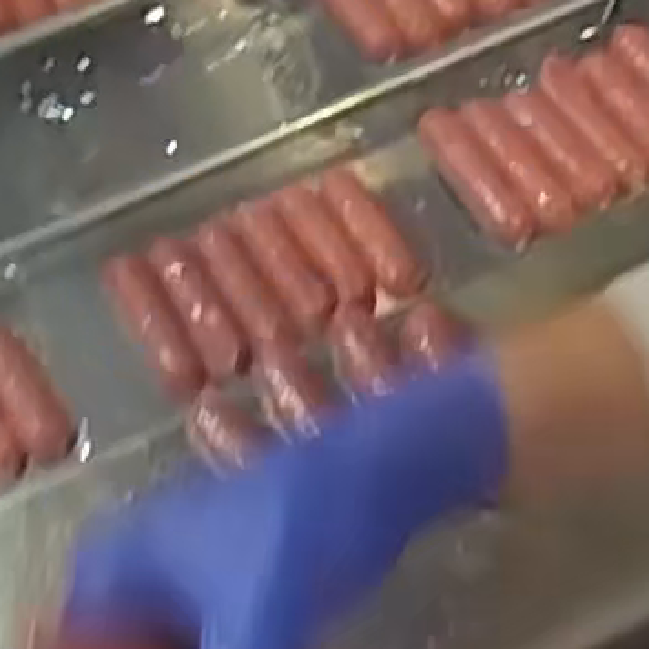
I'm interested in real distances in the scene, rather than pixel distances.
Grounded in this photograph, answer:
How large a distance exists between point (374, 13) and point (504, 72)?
0.08 meters

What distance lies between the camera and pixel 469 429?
341 mm

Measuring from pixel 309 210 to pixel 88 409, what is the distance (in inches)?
6.29

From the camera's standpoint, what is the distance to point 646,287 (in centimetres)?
35.8

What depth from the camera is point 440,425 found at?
341 mm

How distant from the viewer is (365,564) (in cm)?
35.1

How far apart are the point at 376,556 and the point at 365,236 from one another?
9.38 inches

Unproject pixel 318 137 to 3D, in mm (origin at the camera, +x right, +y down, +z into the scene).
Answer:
(-2, -95, 611)

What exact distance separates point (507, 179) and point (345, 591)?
11.11 inches

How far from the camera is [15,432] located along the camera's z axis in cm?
53.3

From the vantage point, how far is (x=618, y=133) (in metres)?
0.60

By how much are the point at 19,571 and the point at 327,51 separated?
32.4 cm

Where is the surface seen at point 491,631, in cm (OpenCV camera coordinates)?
(6.4, 11.8, 42.5)

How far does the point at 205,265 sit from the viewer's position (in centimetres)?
57.3

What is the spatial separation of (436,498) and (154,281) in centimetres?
26.4

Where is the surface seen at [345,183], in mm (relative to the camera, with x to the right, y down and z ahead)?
(12, -70, 592)

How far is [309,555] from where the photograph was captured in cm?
34.9

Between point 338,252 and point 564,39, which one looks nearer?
point 338,252

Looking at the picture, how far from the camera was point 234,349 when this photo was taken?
1.790 feet
